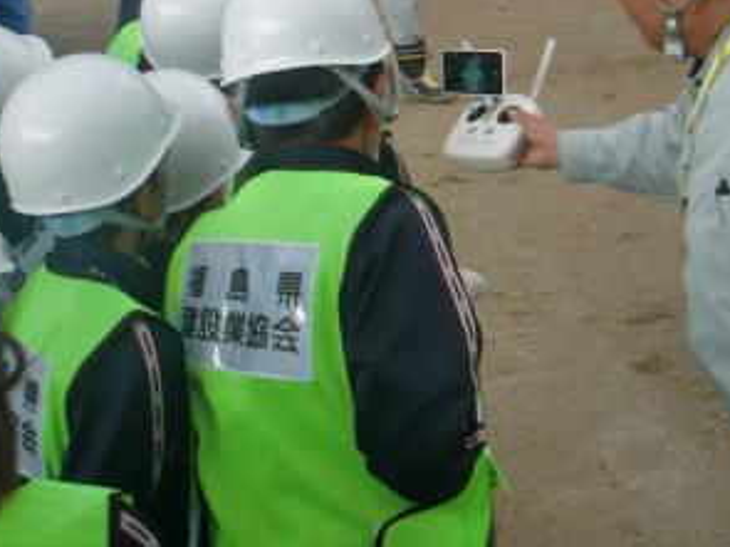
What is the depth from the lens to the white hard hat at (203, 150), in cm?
337.9
